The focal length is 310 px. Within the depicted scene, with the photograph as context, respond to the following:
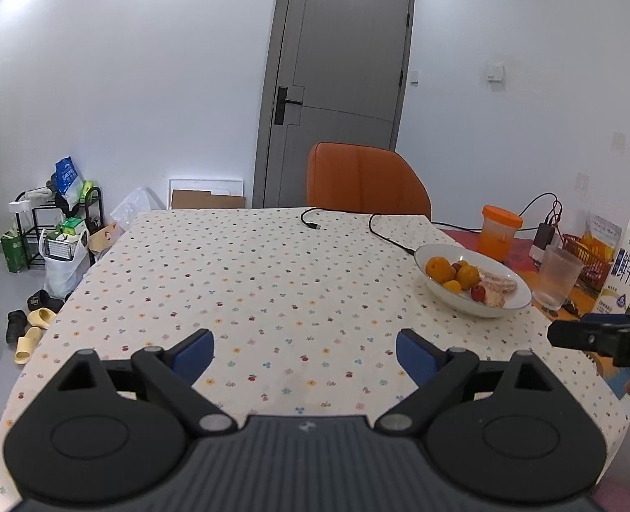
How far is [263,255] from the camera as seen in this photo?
0.486 meters

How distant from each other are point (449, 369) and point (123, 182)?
2049 mm

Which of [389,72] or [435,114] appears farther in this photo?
[389,72]

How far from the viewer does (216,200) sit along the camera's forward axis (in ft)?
5.811

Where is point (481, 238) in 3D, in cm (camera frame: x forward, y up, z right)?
(65.5, 4.2, 39.4)

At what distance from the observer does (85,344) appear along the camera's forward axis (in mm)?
242

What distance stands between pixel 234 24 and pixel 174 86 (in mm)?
522

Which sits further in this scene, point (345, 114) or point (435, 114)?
point (345, 114)

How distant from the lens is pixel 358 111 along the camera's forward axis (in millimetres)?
1800

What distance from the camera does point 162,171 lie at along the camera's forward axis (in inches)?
66.12

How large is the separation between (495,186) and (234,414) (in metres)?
1.315

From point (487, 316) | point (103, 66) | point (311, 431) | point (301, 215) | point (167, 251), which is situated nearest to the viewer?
point (311, 431)

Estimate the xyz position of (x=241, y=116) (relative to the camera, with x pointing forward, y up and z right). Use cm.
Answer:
(166.6, 83.1, -43.0)

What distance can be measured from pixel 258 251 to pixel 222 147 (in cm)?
145.9

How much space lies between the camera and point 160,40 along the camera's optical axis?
1.322 m

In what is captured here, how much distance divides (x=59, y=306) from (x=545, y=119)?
2.411 metres

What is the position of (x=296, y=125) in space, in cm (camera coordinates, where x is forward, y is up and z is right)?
(175.8, 79.6, -10.9)

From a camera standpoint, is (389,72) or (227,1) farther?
(389,72)

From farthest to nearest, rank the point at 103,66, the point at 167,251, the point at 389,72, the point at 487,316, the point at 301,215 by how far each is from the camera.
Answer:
the point at 389,72 → the point at 103,66 → the point at 301,215 → the point at 167,251 → the point at 487,316

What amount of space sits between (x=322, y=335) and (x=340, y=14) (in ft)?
6.495

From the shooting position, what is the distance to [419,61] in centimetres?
157.5

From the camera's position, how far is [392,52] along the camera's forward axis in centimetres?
166.3

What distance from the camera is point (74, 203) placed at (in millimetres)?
1404
